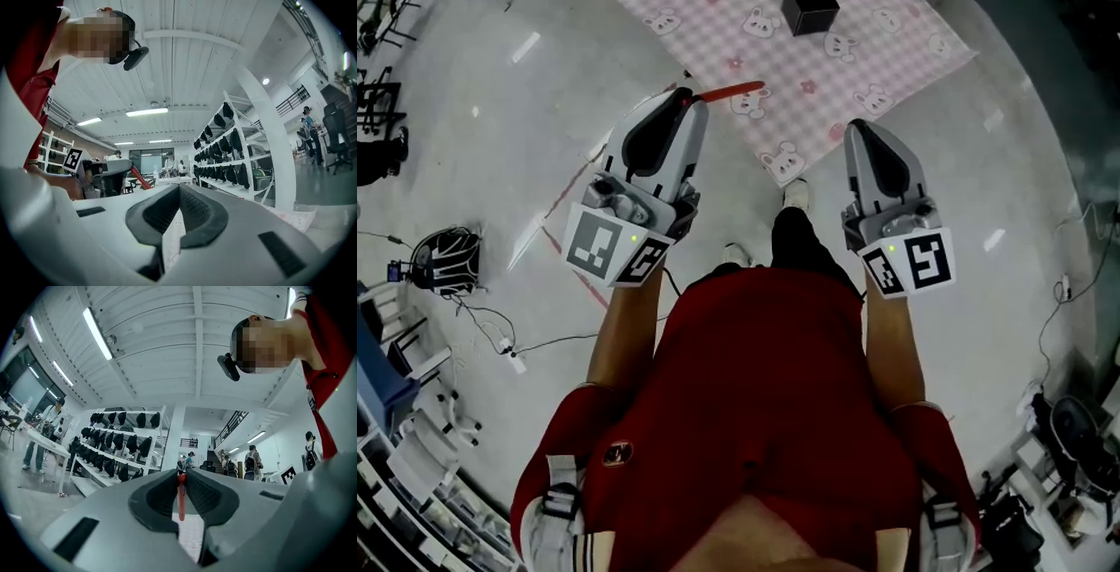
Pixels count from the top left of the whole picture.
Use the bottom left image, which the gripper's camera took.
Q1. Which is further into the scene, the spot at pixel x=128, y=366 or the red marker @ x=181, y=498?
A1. The spot at pixel x=128, y=366 lies farther out.

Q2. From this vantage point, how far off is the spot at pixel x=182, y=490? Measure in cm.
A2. About 10.0 cm.

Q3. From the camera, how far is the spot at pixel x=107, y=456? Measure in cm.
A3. Estimated at 103.2 cm.

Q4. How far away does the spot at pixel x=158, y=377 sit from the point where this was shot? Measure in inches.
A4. Somewhere near 71.9 in.

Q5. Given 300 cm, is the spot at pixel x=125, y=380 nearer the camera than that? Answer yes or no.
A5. Yes

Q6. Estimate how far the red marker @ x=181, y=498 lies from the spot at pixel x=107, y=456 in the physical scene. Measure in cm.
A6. My estimate is 147.9 cm.

